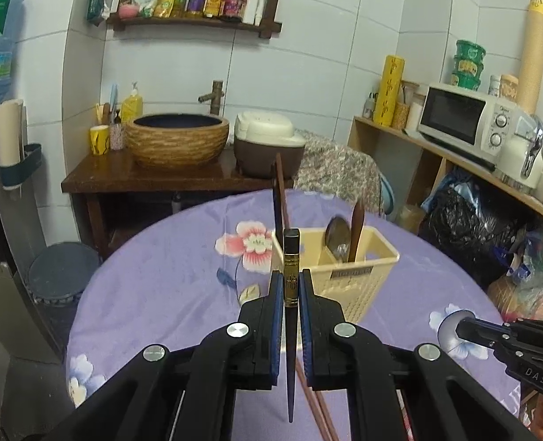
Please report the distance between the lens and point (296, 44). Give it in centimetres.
105.6cm
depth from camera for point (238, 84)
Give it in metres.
1.095m
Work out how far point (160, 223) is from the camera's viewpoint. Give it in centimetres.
54.4cm
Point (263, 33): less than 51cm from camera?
no
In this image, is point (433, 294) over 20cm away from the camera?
yes
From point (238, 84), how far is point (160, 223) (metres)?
0.825m
